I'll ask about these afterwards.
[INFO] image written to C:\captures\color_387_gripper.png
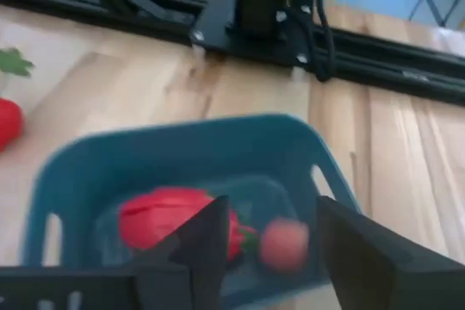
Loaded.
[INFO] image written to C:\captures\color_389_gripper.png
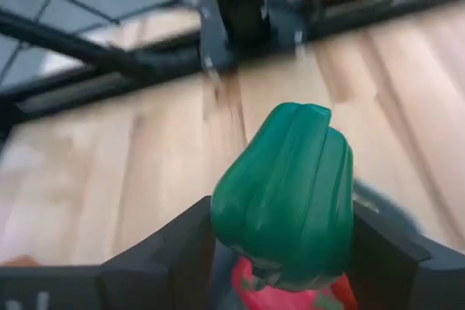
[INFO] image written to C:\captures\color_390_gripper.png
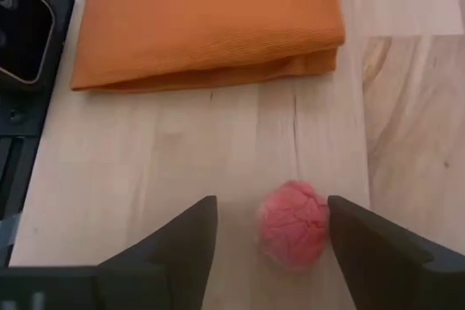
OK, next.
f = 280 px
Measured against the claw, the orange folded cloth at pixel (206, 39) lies left.
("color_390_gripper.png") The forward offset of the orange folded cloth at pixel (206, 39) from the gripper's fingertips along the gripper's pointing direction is 0.7 in.
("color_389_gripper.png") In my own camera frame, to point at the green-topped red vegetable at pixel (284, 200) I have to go up.
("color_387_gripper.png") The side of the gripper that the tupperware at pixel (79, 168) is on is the left.
